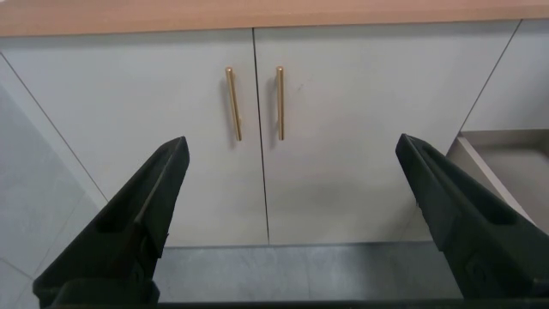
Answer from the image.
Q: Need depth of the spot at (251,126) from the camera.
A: 20.9 inches
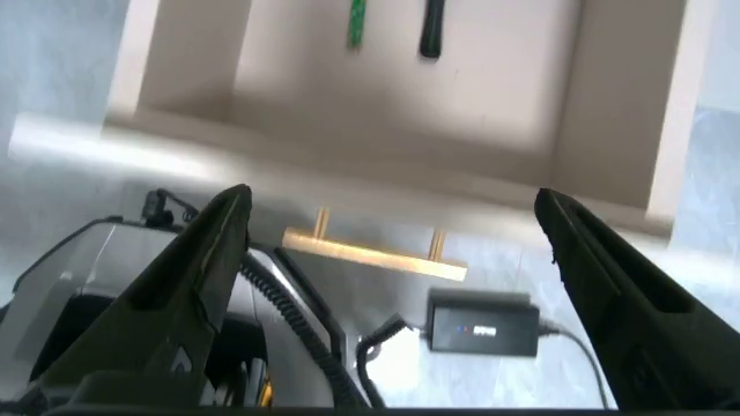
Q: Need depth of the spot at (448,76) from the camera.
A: 15.6 inches
